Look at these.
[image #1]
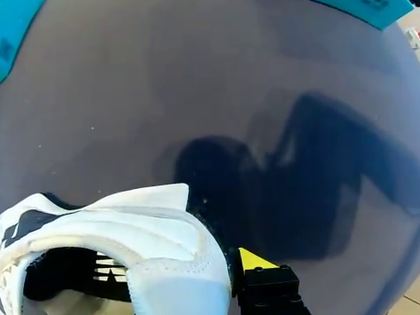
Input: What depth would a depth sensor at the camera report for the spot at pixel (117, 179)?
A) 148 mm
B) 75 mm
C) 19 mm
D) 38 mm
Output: A) 148 mm
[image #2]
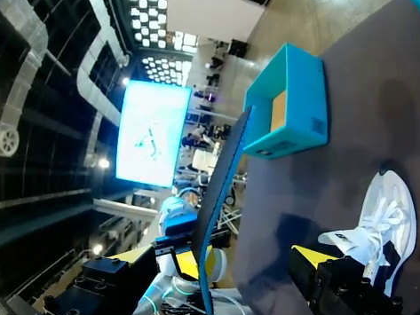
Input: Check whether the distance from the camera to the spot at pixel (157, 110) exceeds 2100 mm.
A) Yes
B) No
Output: B) No
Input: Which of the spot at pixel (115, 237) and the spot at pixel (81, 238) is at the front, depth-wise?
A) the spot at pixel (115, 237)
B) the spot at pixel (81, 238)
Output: B) the spot at pixel (81, 238)
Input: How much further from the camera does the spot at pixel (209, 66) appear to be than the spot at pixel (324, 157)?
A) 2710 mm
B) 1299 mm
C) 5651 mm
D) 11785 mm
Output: C) 5651 mm
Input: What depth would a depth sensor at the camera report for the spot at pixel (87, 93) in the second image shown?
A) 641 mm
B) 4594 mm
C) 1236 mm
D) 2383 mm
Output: B) 4594 mm
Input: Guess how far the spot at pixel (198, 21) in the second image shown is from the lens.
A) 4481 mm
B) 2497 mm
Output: A) 4481 mm
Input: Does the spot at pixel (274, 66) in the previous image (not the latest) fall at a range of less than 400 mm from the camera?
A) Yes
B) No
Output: A) Yes
